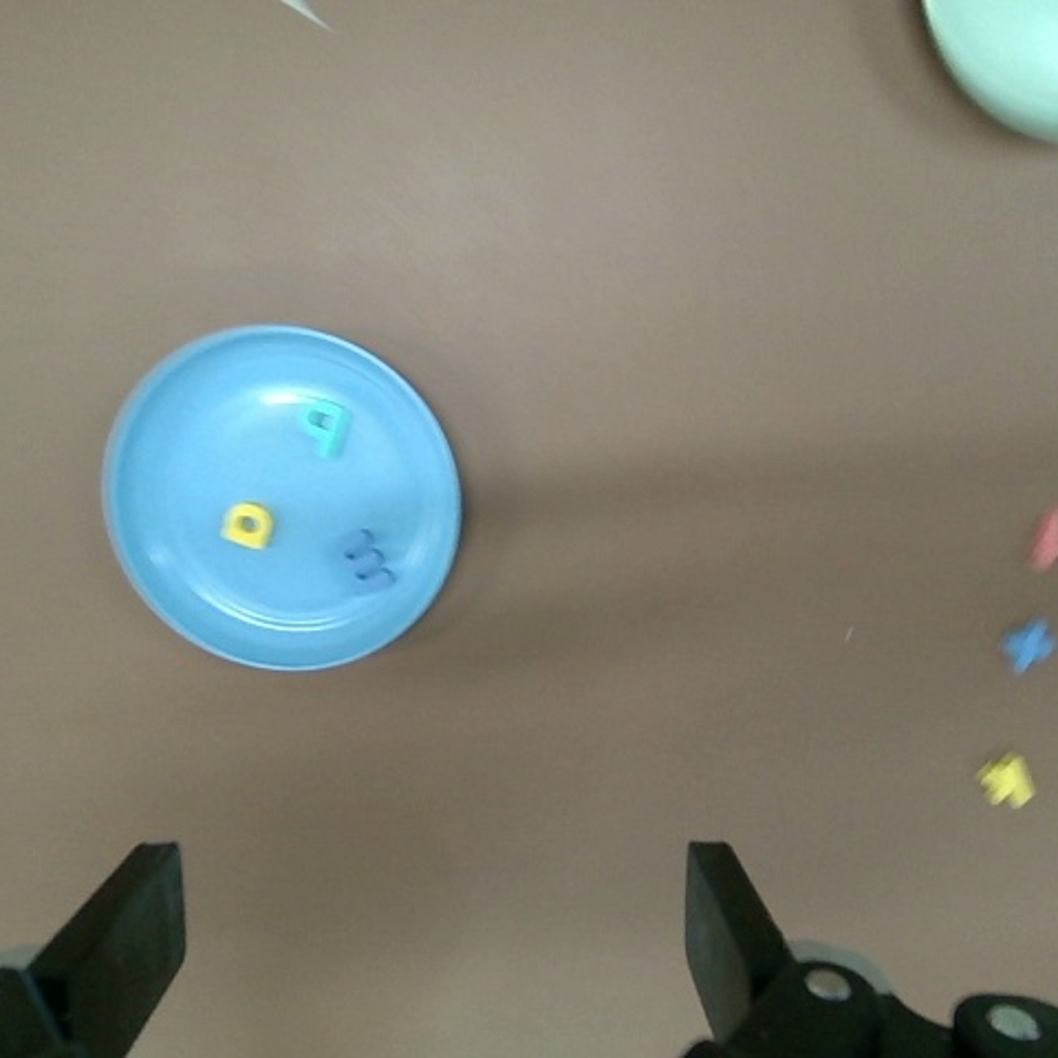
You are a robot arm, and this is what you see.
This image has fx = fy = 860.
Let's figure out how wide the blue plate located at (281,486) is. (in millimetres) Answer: 201
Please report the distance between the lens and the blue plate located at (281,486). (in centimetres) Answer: 50.1
